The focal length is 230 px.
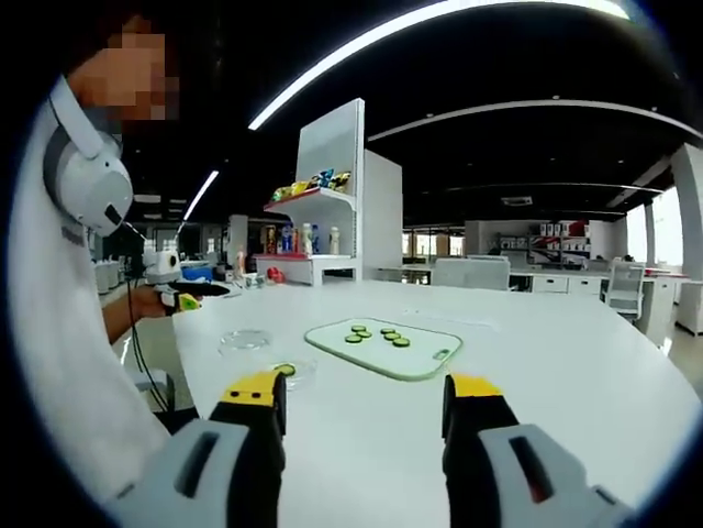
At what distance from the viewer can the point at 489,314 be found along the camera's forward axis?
603 mm

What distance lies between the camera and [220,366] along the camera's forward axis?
0.929ft

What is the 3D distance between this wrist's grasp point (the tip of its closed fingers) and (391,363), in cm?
22.9

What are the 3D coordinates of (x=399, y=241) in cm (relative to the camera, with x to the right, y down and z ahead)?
(53.6, -37.0, 370.9)

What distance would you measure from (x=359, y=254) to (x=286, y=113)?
2.601m

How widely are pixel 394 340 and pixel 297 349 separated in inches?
7.14

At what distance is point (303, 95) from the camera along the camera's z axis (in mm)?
2268

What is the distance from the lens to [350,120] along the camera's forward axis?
56.10 inches

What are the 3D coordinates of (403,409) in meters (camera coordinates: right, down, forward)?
(0.042, 0.164, 0.222)

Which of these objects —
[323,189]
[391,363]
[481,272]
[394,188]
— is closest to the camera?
[391,363]

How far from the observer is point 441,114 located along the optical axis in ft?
7.347

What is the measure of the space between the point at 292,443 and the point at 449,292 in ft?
3.195

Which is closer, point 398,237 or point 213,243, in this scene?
point 398,237

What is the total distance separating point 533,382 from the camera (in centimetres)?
22.9

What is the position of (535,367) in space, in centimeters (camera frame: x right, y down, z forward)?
(26.5, 16.2, 26.4)

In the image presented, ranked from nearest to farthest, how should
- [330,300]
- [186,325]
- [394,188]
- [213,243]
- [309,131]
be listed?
[186,325] → [330,300] → [309,131] → [394,188] → [213,243]

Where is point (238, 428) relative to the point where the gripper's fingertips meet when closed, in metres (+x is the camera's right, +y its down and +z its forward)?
(-0.053, -0.002, -0.075)

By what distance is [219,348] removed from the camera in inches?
13.72

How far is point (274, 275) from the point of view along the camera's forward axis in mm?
1192

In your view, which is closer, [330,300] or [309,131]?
[330,300]

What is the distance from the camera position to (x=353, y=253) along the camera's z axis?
1.435 m

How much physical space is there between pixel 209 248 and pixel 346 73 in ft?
18.803

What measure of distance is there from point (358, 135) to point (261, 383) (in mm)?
1621

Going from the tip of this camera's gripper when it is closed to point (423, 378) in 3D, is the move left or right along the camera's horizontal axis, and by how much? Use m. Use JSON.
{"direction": "right", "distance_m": 0.069}

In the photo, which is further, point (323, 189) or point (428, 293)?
point (323, 189)

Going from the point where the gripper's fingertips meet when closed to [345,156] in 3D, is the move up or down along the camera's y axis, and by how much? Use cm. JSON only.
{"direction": "up", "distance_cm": 79.1}

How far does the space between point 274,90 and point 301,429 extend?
3.101m
